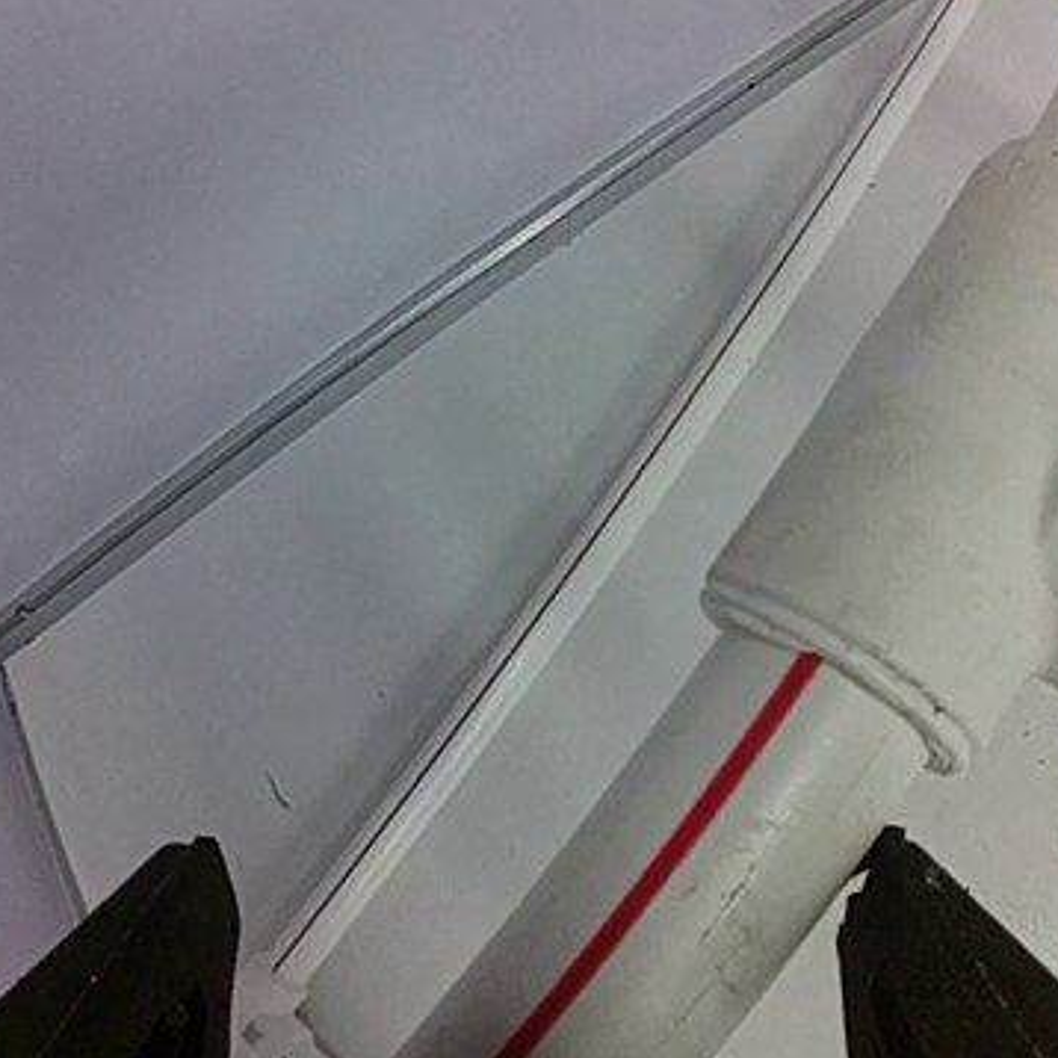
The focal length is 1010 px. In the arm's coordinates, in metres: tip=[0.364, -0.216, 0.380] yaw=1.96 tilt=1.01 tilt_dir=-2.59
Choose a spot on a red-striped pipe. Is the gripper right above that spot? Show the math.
Red-striped pipe: at (755, 787)
Going straight down, the gripper lands at: (554, 892)
Offset right in the image ≈ 0.022 m
Offset up in the image ≈ 0.008 m
Image right, in the arm's axes = (cos(yaw), sin(yaw)) = (cos(1.96), sin(1.96)) = (-0.379, 0.925)
Image up, in the arm's axes = (-sin(yaw), cos(yaw)) = (-0.925, -0.379)
Move = offset right × image right + offset up × image up = 0.022 × (-0.379, 0.925) + 0.008 × (-0.925, -0.379) = (-0.016, 0.017) m
Goal = tip + move = (0.364, -0.216) + (-0.016, 0.017) = (0.348, -0.199) m
Distance to move = √((-0.016)² + 0.017²) = 0.023 m
Lined up (within 0.02 m)? 0.023 ≥ 0.02, so no
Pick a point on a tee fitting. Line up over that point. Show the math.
Tee fitting: at (1050, 492)
Going straight down, the gripper lands at: (554, 892)
Offset right in the image ≈ 0.052 m
Offset up in the image ≈ 0.032 m
Image right, in the arm's axes = (cos(yaw), sin(yaw)) = (cos(1.96), sin(1.96)) = (-0.379, 0.925)
Image up, in the arm's axes = (-sin(yaw), cos(yaw)) = (-0.925, -0.379)
Move = offset right × image right + offset up × image up = 0.052 × (-0.379, 0.925) + 0.032 × (-0.925, -0.379) = (-0.049, 0.036) m
Goal = tip + move = (0.364, -0.216) + (-0.049, 0.036) = (0.315, -0.180) m
Distance to move = √((-0.049)² + 0.036²) = 0.061 m
Lined up before the move (within 0.02 m)? 0.061 ≥ 0.02, so no
